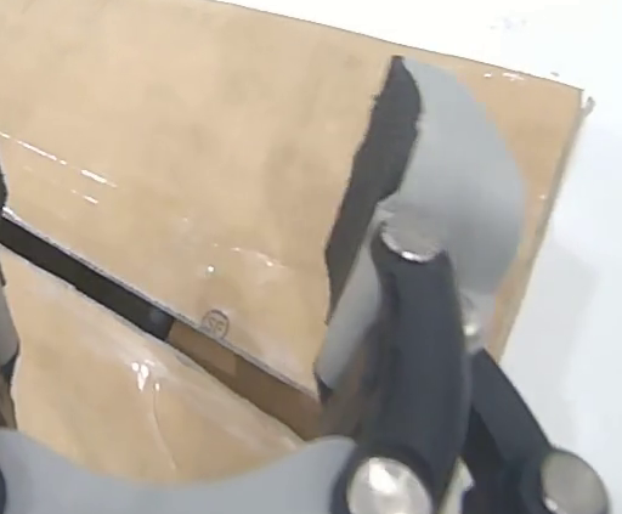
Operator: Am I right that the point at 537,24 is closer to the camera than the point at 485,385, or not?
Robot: no
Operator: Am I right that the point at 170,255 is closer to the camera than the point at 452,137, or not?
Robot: no
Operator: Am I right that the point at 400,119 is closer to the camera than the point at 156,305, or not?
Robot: yes
